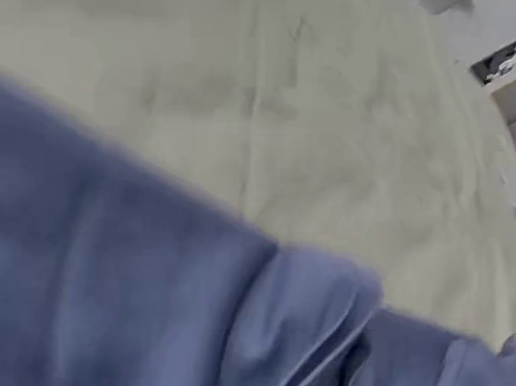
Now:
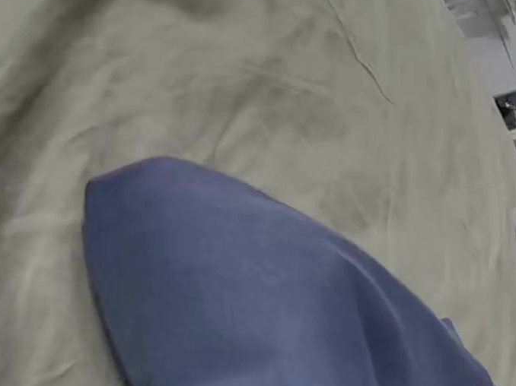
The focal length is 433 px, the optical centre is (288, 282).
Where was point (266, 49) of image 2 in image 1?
out of view
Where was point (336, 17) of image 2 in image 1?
out of view
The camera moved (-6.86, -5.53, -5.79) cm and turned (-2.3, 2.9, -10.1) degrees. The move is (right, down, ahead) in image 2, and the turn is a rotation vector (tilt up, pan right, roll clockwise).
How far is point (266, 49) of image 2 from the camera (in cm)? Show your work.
Match in image 1: out of view, so can't triangulate
Depth ≈ 17.5 cm
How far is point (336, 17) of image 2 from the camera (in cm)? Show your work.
Match in image 1: out of view, so can't triangulate
Depth ≈ 25.0 cm
